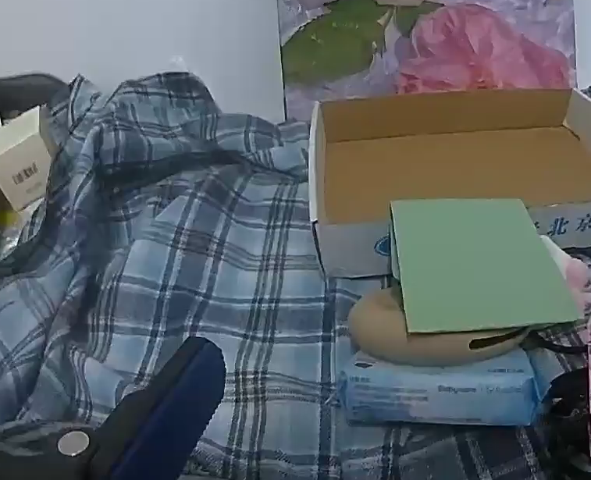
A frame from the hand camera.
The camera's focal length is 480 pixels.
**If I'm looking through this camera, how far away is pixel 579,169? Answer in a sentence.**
The camera sees pixel 579,169 at a depth of 0.324m.

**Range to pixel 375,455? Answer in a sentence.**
The picture puts pixel 375,455 at a depth of 0.167m.

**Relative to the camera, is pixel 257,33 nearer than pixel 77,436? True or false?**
false

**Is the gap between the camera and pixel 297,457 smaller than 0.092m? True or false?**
false

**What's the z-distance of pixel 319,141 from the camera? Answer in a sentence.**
The camera sees pixel 319,141 at a depth of 0.360m.

